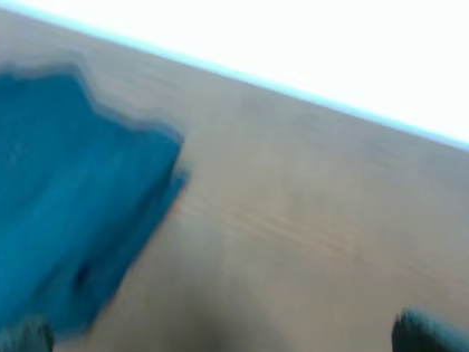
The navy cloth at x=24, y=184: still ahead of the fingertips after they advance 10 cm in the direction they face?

Yes.

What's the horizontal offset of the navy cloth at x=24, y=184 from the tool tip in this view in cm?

Left by 17.4 cm.

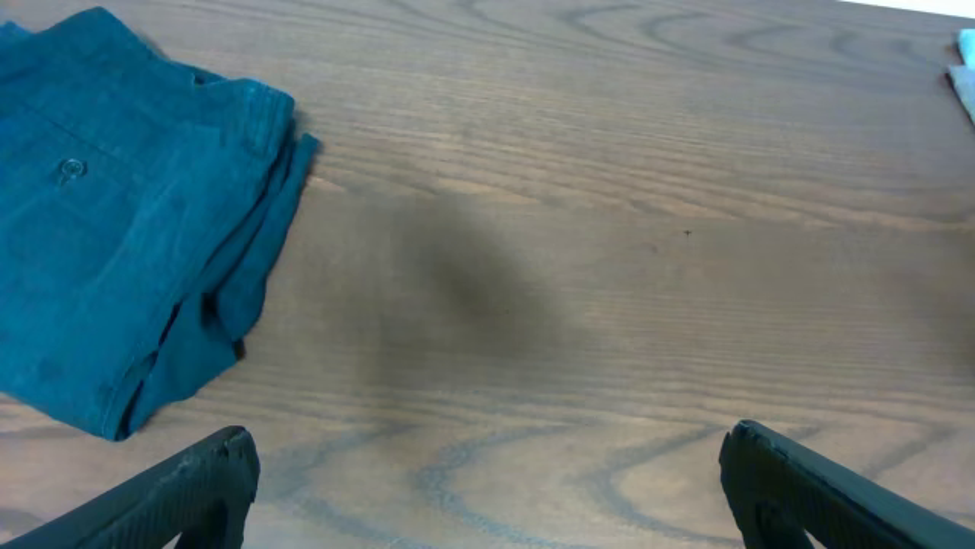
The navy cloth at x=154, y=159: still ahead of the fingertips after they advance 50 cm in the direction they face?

No.

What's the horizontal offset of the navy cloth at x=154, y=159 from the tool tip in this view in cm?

Left by 25.0 cm.

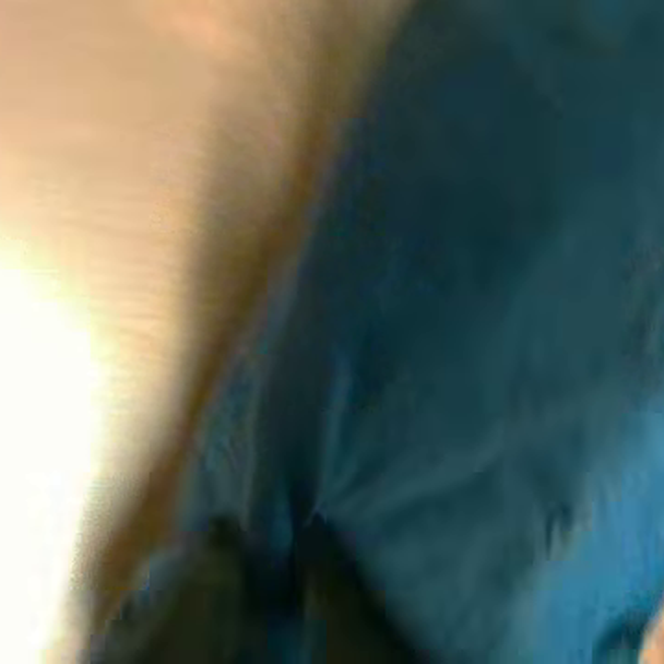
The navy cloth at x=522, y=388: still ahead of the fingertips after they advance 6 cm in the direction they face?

Yes.

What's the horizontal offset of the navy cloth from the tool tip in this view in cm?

Right by 10.3 cm.

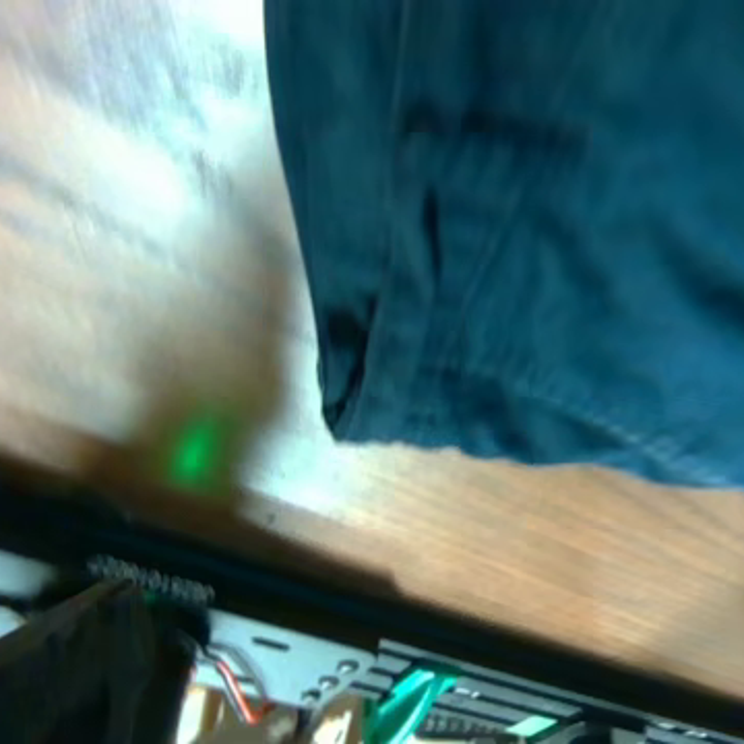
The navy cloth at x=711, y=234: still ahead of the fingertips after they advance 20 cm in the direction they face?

No.

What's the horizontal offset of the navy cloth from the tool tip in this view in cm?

Right by 6.4 cm.

